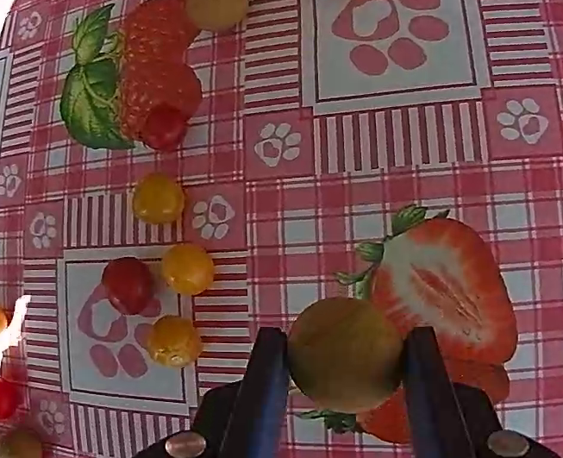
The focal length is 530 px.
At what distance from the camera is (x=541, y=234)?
17.9 cm

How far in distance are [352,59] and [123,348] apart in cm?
16.0

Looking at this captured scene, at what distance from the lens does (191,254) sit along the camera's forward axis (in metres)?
0.210

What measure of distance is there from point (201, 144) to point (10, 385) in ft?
0.531

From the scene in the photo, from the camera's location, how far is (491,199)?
0.611 ft

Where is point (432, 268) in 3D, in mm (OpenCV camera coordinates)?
(55, 15, 190)

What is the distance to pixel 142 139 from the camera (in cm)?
22.4

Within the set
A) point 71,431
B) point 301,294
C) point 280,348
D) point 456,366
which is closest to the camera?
point 280,348

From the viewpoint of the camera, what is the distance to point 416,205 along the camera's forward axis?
0.639 ft

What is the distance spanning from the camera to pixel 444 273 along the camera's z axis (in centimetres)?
18.9

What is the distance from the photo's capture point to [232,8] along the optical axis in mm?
213

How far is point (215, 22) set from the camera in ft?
0.713

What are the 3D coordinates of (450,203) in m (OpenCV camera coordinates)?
(0.063, -0.009, 0.191)

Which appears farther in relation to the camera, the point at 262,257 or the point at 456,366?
the point at 262,257

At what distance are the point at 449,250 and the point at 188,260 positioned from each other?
10.1 cm

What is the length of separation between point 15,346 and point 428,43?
9.79 inches

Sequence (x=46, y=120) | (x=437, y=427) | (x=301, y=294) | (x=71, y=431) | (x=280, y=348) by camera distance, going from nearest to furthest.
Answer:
(x=437, y=427) → (x=280, y=348) → (x=301, y=294) → (x=71, y=431) → (x=46, y=120)

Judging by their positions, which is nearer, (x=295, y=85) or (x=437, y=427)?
(x=437, y=427)

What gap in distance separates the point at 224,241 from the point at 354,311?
0.374ft

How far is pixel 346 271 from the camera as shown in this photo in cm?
20.2

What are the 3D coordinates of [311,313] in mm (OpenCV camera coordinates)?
(6, 18, 115)

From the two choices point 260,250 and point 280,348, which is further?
point 260,250

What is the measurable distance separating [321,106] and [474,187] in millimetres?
70
